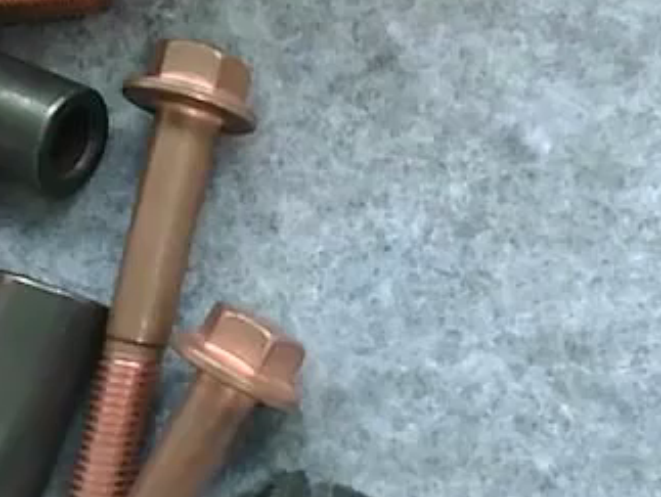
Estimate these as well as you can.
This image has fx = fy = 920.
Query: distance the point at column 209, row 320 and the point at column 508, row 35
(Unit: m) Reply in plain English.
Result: About 0.06 m apart.
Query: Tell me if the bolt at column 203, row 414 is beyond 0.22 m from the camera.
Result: No
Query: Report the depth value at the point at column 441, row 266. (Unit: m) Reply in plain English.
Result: Maybe 0.13 m.
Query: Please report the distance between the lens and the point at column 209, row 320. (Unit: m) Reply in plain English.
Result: Its depth is about 0.13 m.
